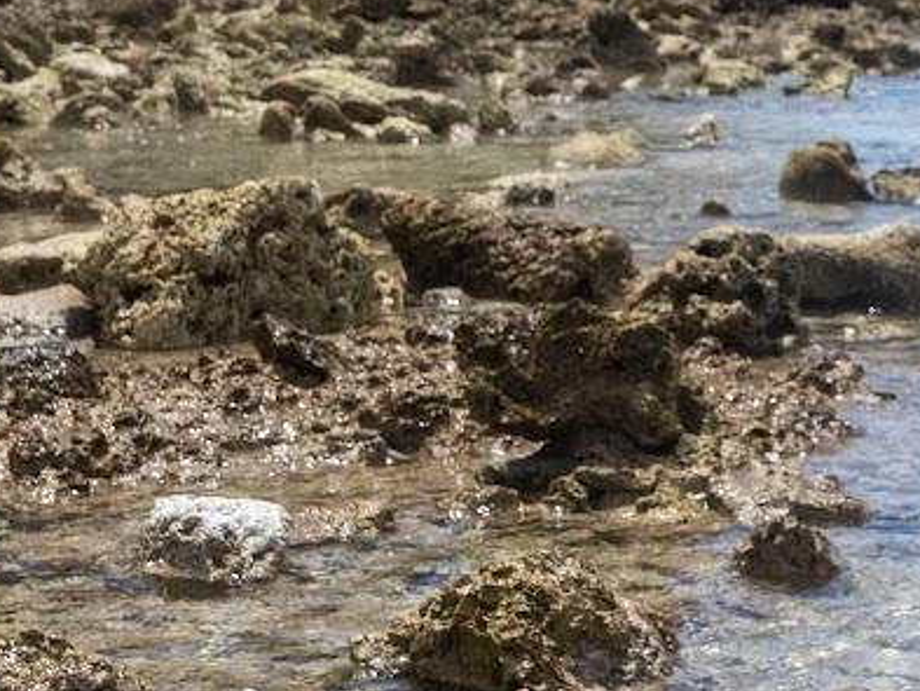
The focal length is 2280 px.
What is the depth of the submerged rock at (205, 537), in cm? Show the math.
Opposite edges: (138, 543), (290, 542)
True span ~ 39.7 cm
Apparent span = sqrt((290 - 138)**2 + (543 - 542)**2) = 152 px
Distance from the camera = focal length * true span / apparent span = 2280 * 39.7 / 152 = 595.5 cm
